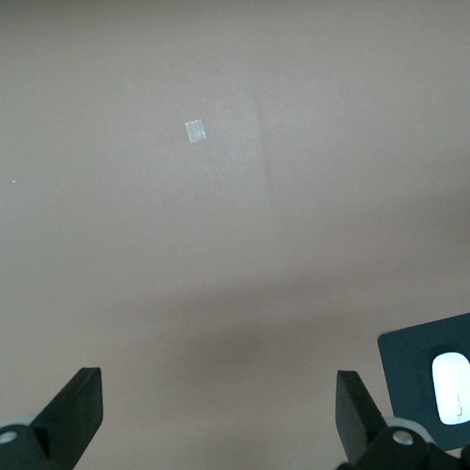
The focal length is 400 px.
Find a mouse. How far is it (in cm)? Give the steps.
Pixel: (455, 390)
Endpoints: (450, 352), (459, 423)
Apparent size = √((459 − 450)² + (423 − 352)²) = 72 px
True size ≈ 11.2 cm
Depth = focal length × true size / apparent size = 400 × 11.2 / 72 = 62.2 cm
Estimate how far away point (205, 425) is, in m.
0.62
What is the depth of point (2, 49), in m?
0.57
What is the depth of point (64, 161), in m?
0.58
